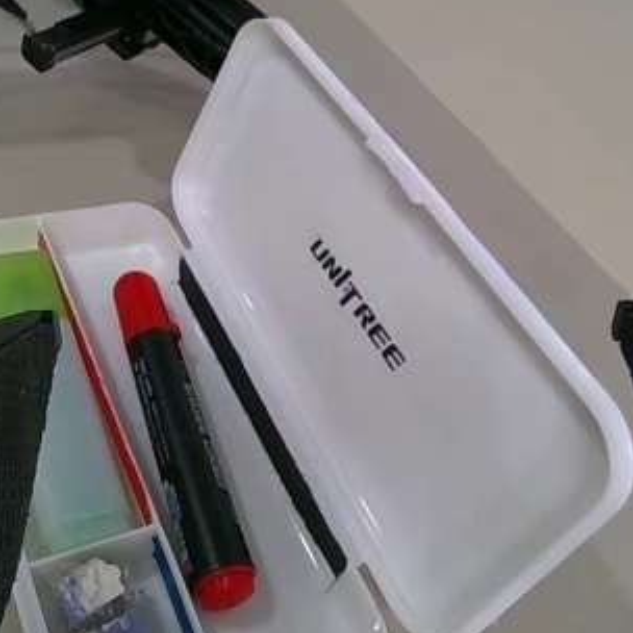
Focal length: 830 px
Q1. Say which is nearer to the lens: the case lid seen at <459, 442> or the red cap seen at <140, 302>.
A1. case lid

Q2. Depth of the red marker seen at <217, 569> from the viewer? Report lengths in centimeters. A rough figure will do.
A2. 22

